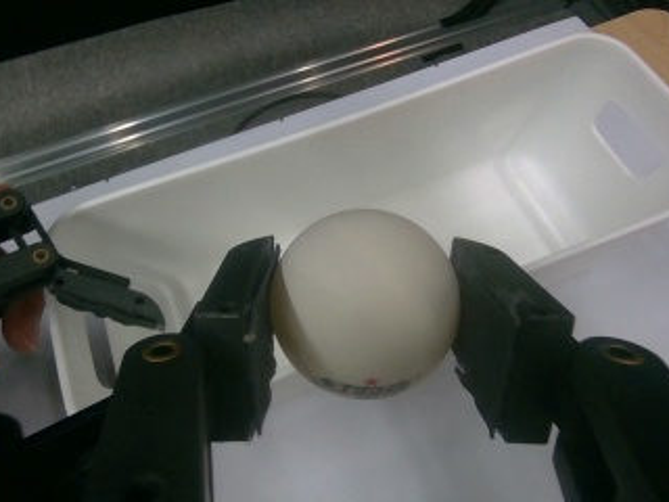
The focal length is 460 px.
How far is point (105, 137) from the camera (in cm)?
119.3
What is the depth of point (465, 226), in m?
0.283
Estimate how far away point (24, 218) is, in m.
0.163
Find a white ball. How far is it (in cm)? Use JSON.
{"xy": [375, 354], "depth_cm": 8.1}
